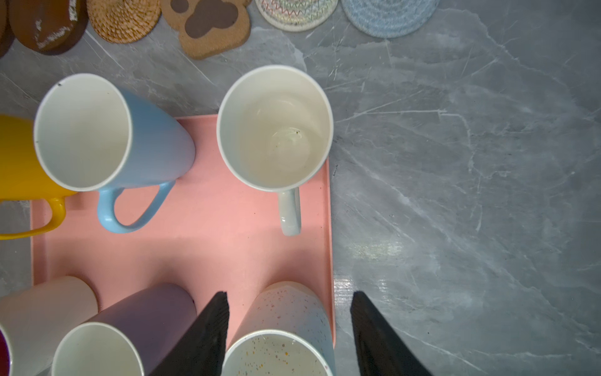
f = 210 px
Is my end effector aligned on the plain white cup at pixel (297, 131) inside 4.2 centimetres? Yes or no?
yes
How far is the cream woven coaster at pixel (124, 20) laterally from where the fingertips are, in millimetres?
left by 212
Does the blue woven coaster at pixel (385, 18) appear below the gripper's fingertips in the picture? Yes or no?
no
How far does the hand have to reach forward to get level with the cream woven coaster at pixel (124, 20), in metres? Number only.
0.267
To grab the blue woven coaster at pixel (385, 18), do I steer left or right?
right
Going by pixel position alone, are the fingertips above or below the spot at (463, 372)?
above
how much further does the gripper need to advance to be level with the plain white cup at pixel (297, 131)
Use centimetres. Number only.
18.0
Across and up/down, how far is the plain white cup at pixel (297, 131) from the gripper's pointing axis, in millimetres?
right by 8, up by 27
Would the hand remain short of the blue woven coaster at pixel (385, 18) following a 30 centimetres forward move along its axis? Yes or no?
no
